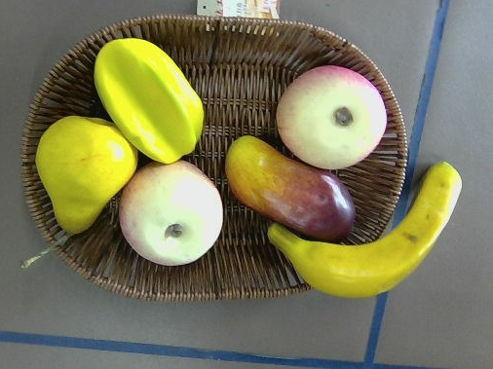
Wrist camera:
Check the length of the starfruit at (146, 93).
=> 100 millimeters
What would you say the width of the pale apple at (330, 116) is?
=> 80 millimeters
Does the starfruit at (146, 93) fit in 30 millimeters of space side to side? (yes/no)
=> no
